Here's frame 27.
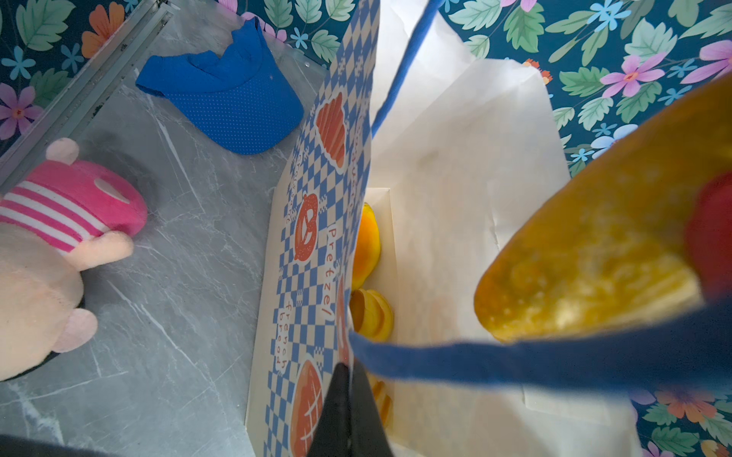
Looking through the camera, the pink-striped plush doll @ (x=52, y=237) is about 8 inches away.
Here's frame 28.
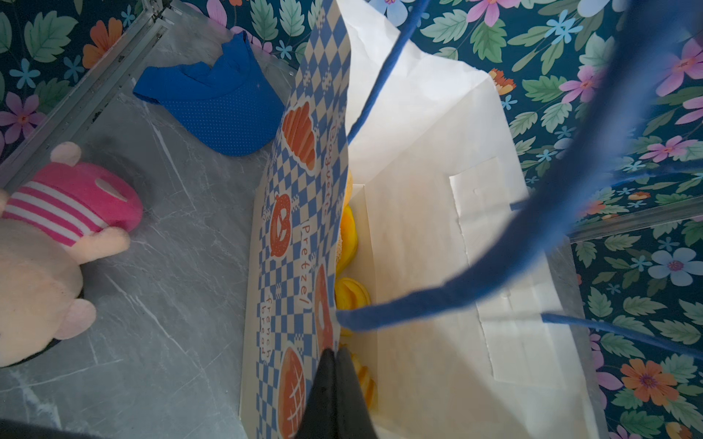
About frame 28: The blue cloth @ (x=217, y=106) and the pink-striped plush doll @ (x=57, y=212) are 9 inches apart.
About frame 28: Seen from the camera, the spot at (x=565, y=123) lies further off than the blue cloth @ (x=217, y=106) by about 5 inches.
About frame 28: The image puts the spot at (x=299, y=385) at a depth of 5 inches.
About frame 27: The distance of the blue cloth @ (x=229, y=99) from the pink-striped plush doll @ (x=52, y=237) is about 9 inches.
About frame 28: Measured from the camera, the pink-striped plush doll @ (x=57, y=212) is 9 inches away.
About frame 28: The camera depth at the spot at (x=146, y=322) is 11 inches.
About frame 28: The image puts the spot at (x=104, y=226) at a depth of 10 inches.
